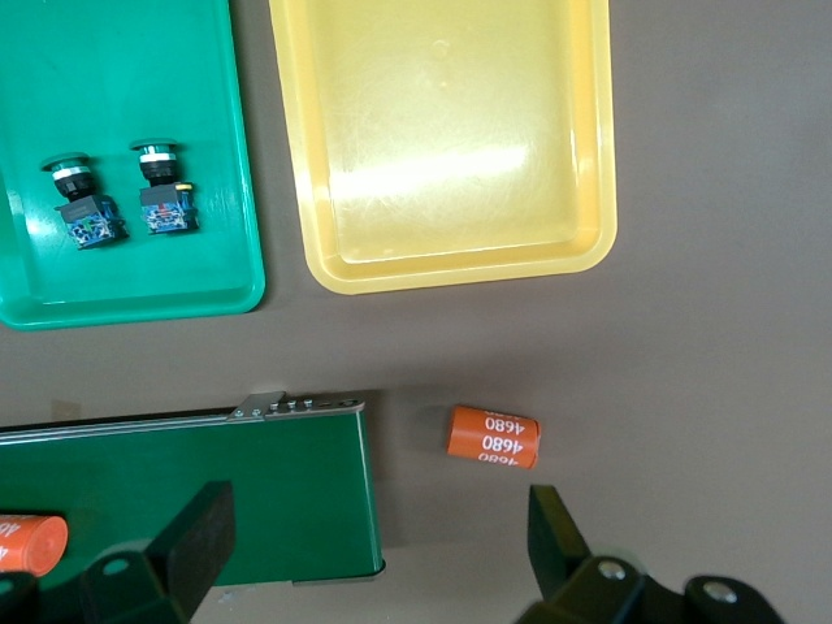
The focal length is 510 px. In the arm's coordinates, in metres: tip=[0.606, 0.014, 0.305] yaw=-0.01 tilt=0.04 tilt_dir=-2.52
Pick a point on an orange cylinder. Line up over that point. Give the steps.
Orange cylinder: at (486, 436)
Going straight down, the gripper lands at: (415, 332)
Error right in the image ~ 0.063 m
Error up in the image ~ -0.087 m
Image right, in the arm's axes = (cos(yaw), sin(yaw)) = (cos(-0.01), sin(-0.01)) = (1.000, -0.010)
Image up, in the arm's axes = (-sin(yaw), cos(yaw)) = (0.010, 1.000)
Move = error right * image right + error up * image up = 0.063 * (1.000, -0.010) + (-0.087) * (0.010, 1.000) = (0.062, -0.088) m
Goal = tip + move = (0.606, 0.014) + (0.062, -0.088) = (0.668, -0.074) m
Length of the move = sqrt(0.062**2 + (-0.088)**2) = 0.108 m
Lined up to begin with (within 0.02 m)? 0.108 >= 0.02, so no
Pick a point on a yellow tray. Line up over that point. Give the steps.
Yellow tray: at (449, 122)
Going straight down, the gripper lands at: (415, 332)
Error right in the image ~ 0.031 m
Error up in the image ~ 0.184 m
Image right, in the arm's axes = (cos(yaw), sin(yaw)) = (cos(-0.01), sin(-0.01)) = (1.000, -0.010)
Image up, in the arm's axes = (-sin(yaw), cos(yaw)) = (0.010, 1.000)
Move = error right * image right + error up * image up = 0.031 * (1.000, -0.010) + 0.184 * (0.010, 1.000) = (0.033, 0.184) m
Goal = tip + move = (0.606, 0.014) + (0.033, 0.184) = (0.639, 0.198) m
Length of the move = sqrt(0.033**2 + 0.184**2) = 0.187 m
Lined up to begin with (within 0.02 m)? 0.187 >= 0.02, so no
